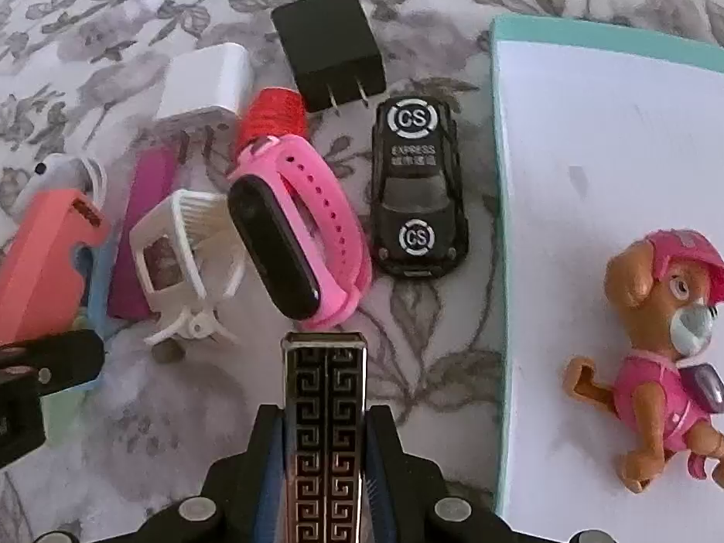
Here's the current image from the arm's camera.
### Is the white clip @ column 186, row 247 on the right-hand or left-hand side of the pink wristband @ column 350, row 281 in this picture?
Left.

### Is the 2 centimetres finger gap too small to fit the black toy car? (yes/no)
Yes.

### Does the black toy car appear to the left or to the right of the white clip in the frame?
Right.

